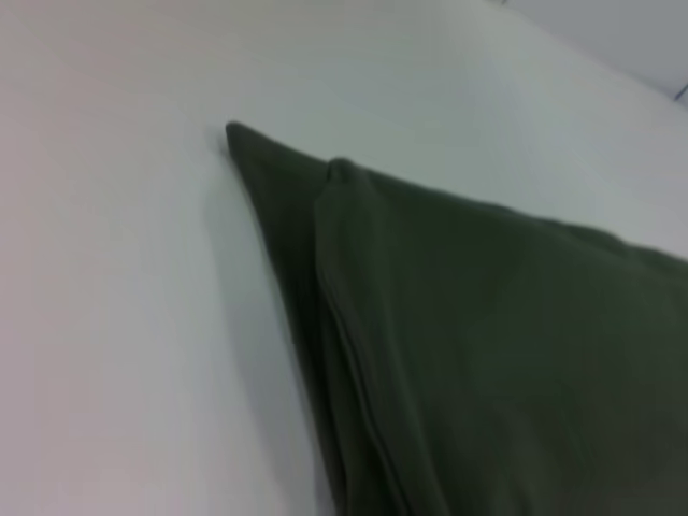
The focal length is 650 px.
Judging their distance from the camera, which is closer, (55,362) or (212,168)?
(55,362)

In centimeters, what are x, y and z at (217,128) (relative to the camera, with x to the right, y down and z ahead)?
(-5.7, -6.4, 31.6)

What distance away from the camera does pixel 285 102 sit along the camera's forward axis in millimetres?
370

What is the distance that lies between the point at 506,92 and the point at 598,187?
0.414ft

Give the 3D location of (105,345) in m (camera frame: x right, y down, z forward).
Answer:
(-0.070, 0.025, 0.199)

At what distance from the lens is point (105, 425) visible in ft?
0.596

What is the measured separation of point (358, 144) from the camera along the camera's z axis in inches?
14.94

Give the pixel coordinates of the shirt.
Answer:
(483, 343)

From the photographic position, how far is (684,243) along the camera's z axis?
545 mm

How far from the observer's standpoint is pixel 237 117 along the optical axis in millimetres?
332

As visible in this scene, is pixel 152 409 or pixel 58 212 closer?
pixel 152 409

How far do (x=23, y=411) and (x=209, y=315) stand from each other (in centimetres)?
7.0

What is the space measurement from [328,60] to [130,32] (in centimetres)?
14.8

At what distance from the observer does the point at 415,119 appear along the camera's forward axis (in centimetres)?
44.8

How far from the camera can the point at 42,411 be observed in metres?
0.175

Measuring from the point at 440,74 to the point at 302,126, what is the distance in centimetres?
22.4

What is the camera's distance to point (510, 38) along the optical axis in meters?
0.766

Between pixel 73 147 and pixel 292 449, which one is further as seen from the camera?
pixel 73 147
